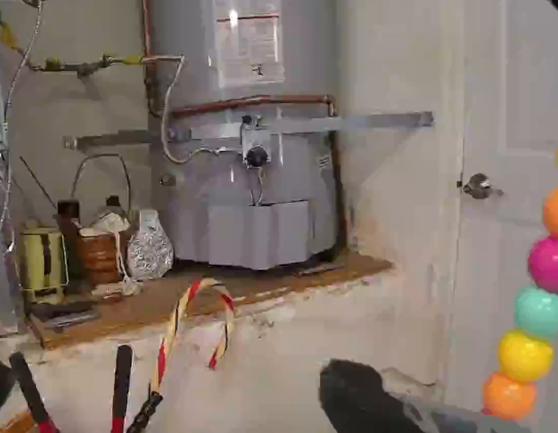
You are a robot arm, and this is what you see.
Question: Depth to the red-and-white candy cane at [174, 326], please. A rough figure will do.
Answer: around 1.0m

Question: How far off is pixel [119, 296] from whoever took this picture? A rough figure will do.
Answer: around 1.3m

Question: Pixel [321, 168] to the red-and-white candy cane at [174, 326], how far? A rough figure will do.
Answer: around 0.7m

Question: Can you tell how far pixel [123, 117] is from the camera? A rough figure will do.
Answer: around 1.8m

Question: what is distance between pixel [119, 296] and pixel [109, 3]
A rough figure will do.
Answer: around 1.1m

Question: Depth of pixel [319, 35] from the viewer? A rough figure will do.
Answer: around 1.5m

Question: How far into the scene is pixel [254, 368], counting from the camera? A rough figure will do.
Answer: around 1.4m

